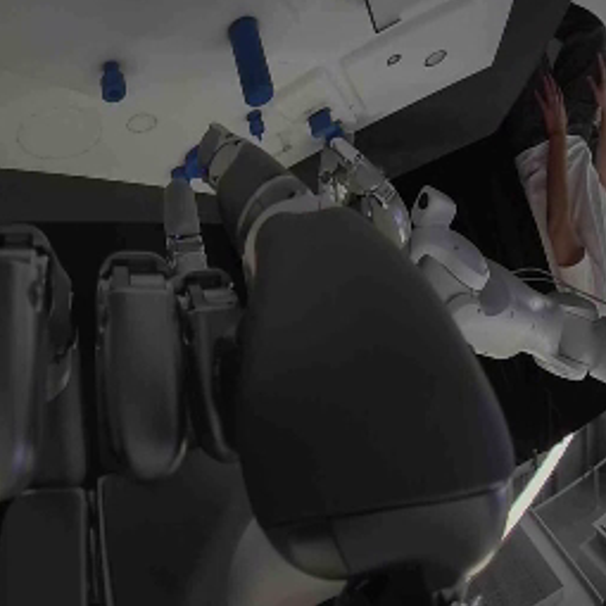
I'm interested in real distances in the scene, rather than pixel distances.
Please determine how far apart the point at column 36, row 15 and the point at column 43, row 48 are. Answer in a sentence.
Answer:
The distance of the point at column 36, row 15 from the point at column 43, row 48 is about 0.7 inches.
Give me the range from the camera to the point at column 17, row 169. Answer in a sentence.
Answer:
Looking through the camera, the point at column 17, row 169 is about 6.9 inches away.
Find which of the point at column 36, row 15 and the point at column 112, row 93 lies farther from the camera. Answer in a sentence.
Answer:
Measured from the camera, the farther of the point at column 36, row 15 and the point at column 112, row 93 is the point at column 112, row 93.
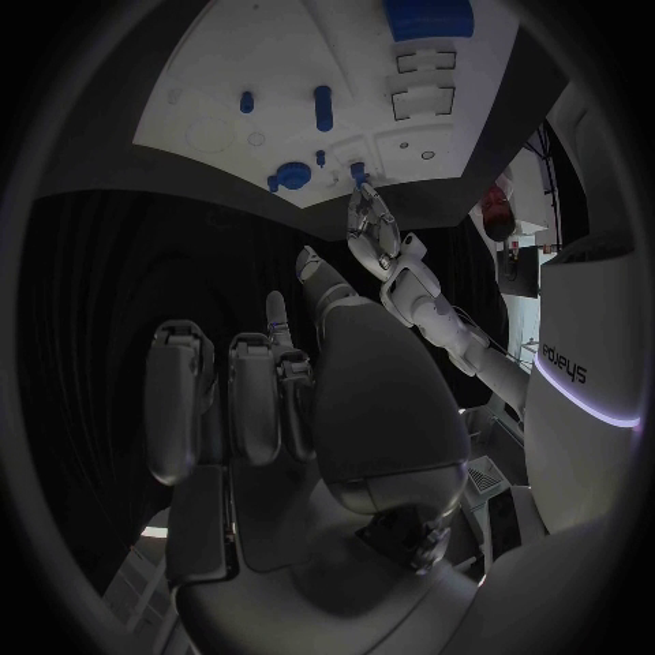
Please determine how far apart the point at column 332, row 188 and the point at column 317, row 208 are. Answer in a sentence.
Answer:
The distance of the point at column 332, row 188 from the point at column 317, row 208 is about 4.7 inches.
Give me the range from the camera to the point at column 332, row 188. Answer in a sentence.
Answer:
Looking through the camera, the point at column 332, row 188 is about 14.5 inches away.
Find which of the point at column 317, row 208 and the point at column 249, row 178 lies farther from the camera. Answer in a sentence.
Answer:
Measured from the camera, the farther of the point at column 317, row 208 and the point at column 249, row 178 is the point at column 317, row 208.
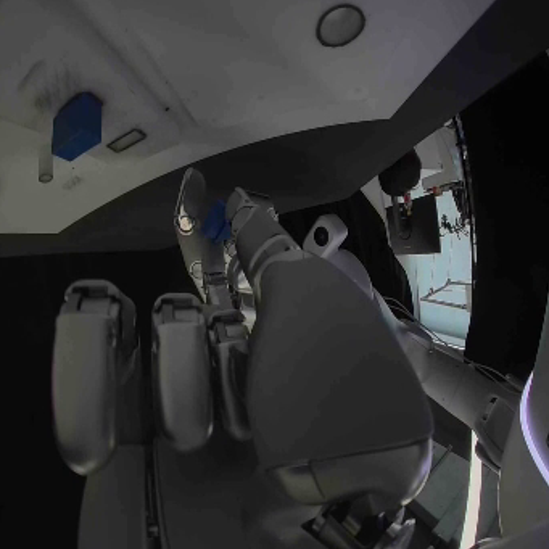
Please determine how far apart the point at column 218, row 95 and the point at column 126, row 242 are. Answer in a sentence.
Answer:
The distance of the point at column 218, row 95 from the point at column 126, row 242 is about 16.7 inches.
Give me the range from the camera to the point at column 176, row 60. Answer in a sentence.
Answer:
Looking through the camera, the point at column 176, row 60 is about 2.8 inches away.
Find which of the point at column 314, row 129 and the point at column 218, row 95 lies farther from the camera. Answer in a sentence.
Answer:
Measured from the camera, the farther of the point at column 314, row 129 and the point at column 218, row 95 is the point at column 314, row 129.
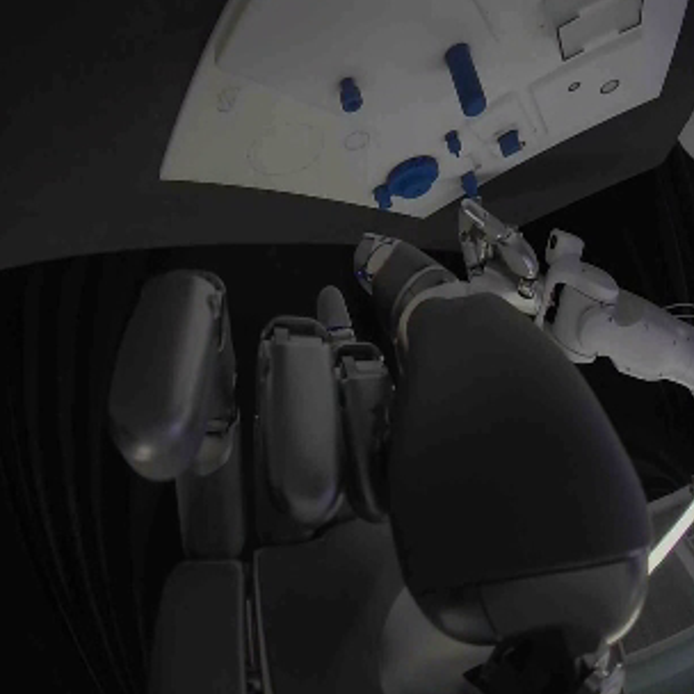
Please determine how far apart the point at column 471, row 5 and the point at column 544, row 26 are. Answer in a sentence.
Answer:
The distance of the point at column 471, row 5 from the point at column 544, row 26 is about 3.0 inches.
Give me the range from the camera to the point at column 480, row 97. Answer in a sentence.
Answer:
Looking through the camera, the point at column 480, row 97 is about 5.7 inches away.
Find which of the point at column 487, row 94 and the point at column 471, row 5 lies farther from the camera. Answer in a sentence.
Answer:
Measured from the camera, the farther of the point at column 487, row 94 and the point at column 471, row 5 is the point at column 487, row 94.
